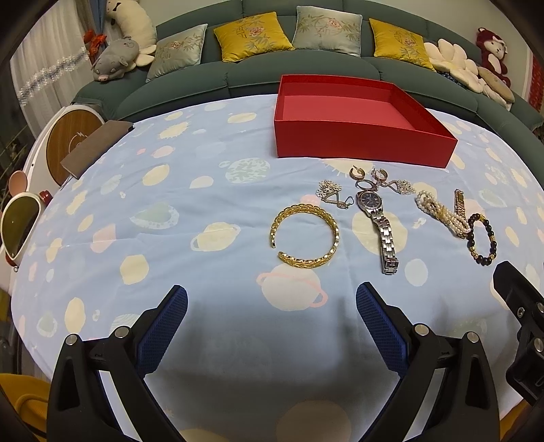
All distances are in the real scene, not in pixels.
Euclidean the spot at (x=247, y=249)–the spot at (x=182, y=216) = 8.2cm
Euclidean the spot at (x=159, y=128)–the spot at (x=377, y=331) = 48.2cm
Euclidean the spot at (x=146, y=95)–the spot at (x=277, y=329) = 122.7cm
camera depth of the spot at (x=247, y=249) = 17.0cm
